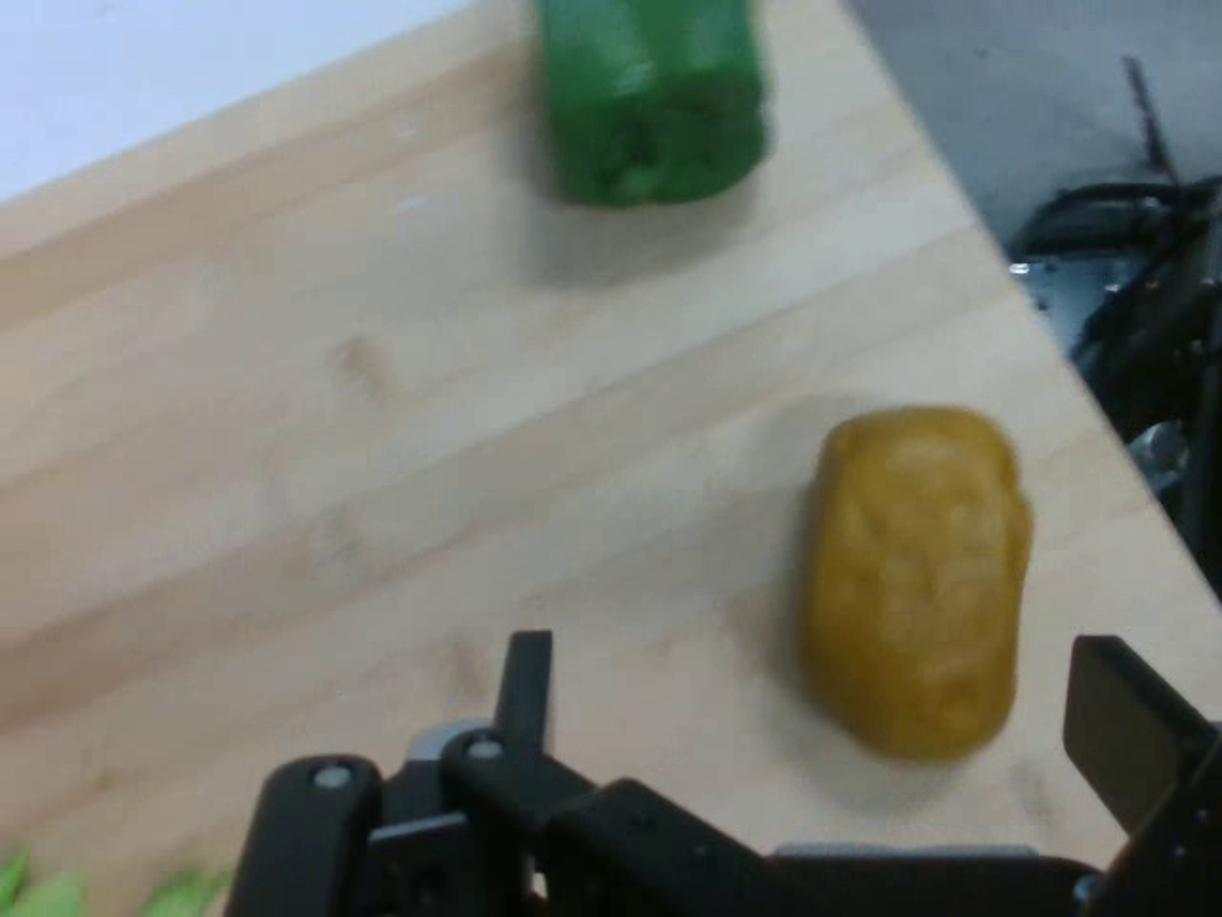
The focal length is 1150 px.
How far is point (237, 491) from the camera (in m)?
0.344
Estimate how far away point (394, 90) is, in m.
0.376
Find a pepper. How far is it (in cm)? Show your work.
Position in the image: (653, 96)
Edges: (543, 103), (762, 103)
Span in pixels = 762 - 543 = 219 px
Physical span ~ 5.9 cm
Distance = focal length * physical span / span in pixels = 1150 * 5.9 / 219 = 31.0 cm
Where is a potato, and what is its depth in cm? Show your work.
Position in the image: (915, 575)
Edges: (895, 757), (932, 408)
Span in pixels = sqrt((932 - 895)**2 + (757 - 408)**2) = 351 px
Physical span ~ 9.0 cm
Distance = focal length * physical span / span in pixels = 1150 * 9.0 / 351 = 29.5 cm
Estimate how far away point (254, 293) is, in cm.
36.0
